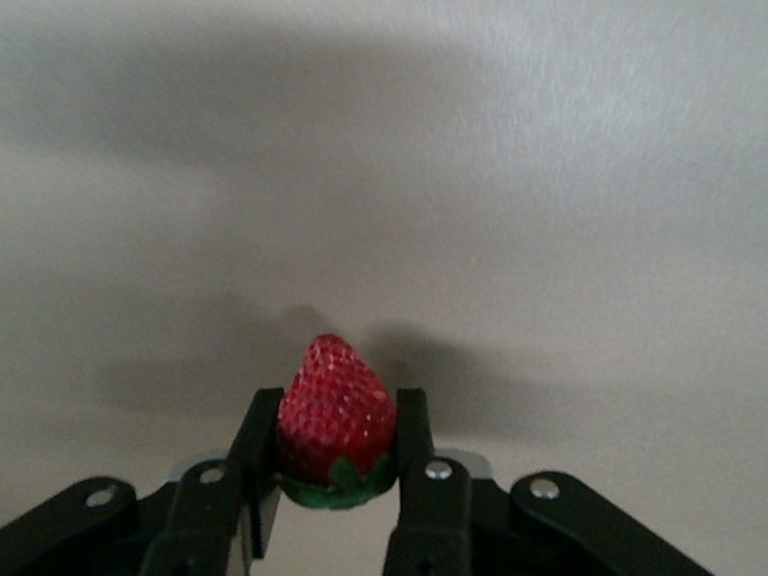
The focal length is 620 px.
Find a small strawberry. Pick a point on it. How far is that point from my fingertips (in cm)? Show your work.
Where the fingertips would meet: pixel (340, 421), depth ≈ 16.4 cm
Small strawberry: pixel (336, 426), depth ≈ 13.4 cm
Ahead = object depth − fingertip depth = 13.4 − 16.4 = -3.0 cm
Right of the fingertips ≈ 0.1 cm
Down from the fingertips ≈ -1.0 cm
Distance = √(ahead² + right² + down²) = √((-3.0)² + 0.1² + (-1.0)²) = 3.2 cm
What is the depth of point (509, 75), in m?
0.151
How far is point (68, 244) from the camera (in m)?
0.163
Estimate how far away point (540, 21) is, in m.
0.149
